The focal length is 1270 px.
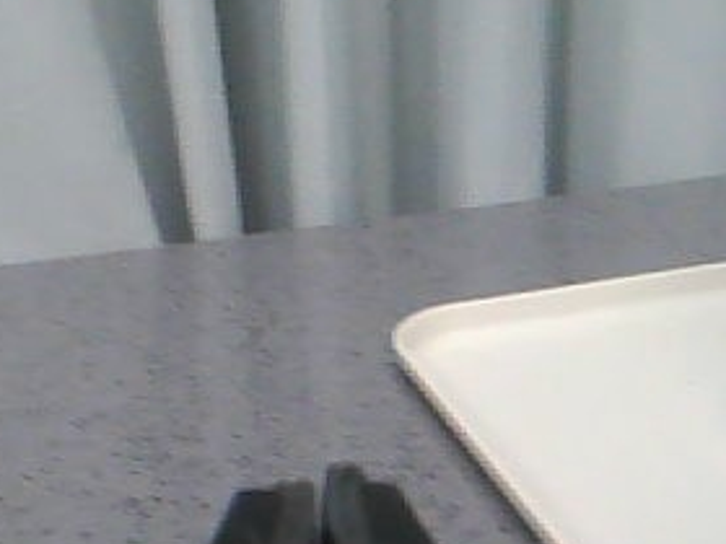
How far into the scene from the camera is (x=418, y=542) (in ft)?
0.35

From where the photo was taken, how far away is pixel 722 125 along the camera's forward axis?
28.16 inches

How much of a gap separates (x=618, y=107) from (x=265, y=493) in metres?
0.63

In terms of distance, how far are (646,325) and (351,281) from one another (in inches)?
5.39

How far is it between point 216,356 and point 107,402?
0.05 metres

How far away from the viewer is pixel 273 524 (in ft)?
0.36

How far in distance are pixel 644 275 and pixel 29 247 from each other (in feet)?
0.96

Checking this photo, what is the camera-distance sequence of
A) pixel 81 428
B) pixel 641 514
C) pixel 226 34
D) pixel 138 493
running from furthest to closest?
1. pixel 226 34
2. pixel 81 428
3. pixel 138 493
4. pixel 641 514

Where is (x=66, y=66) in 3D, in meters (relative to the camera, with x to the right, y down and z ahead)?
(-0.139, -0.097, 0.593)

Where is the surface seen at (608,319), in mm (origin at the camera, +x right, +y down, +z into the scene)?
(100, 20, 525)

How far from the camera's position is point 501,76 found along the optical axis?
2.190 ft

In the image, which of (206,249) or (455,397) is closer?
(455,397)

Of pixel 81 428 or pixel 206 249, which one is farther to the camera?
pixel 206 249

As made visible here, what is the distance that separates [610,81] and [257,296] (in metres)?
0.26

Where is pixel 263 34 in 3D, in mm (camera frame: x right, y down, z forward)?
(-52, -123, 657)

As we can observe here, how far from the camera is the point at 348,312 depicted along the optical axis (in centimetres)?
54.7

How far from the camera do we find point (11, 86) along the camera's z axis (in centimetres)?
58.9

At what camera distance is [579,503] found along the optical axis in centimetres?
39.1

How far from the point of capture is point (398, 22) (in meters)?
0.68

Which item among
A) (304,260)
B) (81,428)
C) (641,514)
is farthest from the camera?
(304,260)

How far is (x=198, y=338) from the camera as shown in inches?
20.76

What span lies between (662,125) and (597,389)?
0.29 m
